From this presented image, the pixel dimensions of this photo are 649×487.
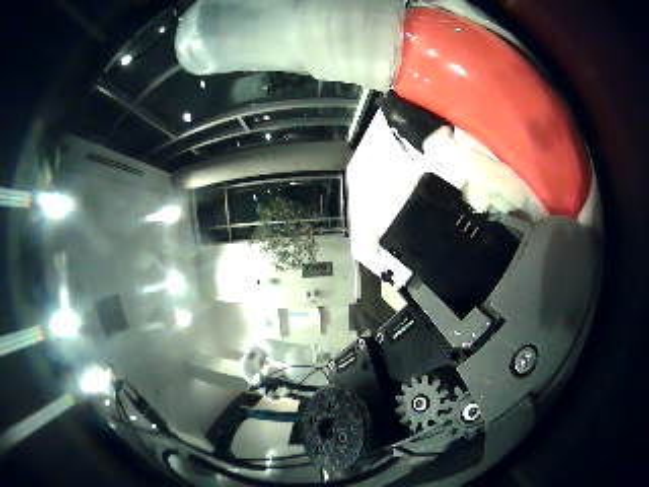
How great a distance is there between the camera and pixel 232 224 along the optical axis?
12.576 ft

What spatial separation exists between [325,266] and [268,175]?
8.982ft

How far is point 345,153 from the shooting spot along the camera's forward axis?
2736mm

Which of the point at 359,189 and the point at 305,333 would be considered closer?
the point at 359,189

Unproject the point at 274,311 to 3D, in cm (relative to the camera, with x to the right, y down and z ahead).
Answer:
(-123.1, 184.1, 366.3)

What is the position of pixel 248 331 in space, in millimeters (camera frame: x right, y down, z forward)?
(-2029, 2512, 3574)

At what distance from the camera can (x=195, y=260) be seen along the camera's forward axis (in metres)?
3.452

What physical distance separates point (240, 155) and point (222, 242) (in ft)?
7.991

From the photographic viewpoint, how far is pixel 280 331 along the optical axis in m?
3.687

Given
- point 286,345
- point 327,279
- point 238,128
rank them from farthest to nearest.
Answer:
point 327,279 > point 238,128 > point 286,345

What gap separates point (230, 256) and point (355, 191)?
356.3 cm

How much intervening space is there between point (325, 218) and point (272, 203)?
1623 mm

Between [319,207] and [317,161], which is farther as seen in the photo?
[319,207]

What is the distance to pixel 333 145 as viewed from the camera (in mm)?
2628

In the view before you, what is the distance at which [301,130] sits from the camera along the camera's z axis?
9.586 ft

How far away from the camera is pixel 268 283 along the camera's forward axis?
356.4cm

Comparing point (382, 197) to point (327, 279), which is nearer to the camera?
point (382, 197)

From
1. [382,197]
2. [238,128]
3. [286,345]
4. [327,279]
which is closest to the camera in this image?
[286,345]

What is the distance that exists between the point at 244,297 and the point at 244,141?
3735 millimetres

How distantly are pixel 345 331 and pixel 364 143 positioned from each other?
418.1 centimetres

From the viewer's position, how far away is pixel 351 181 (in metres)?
1.476

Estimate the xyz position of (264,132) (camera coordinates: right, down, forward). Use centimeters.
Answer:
(-124.0, -230.2, 275.6)

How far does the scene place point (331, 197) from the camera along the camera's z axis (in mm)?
3994
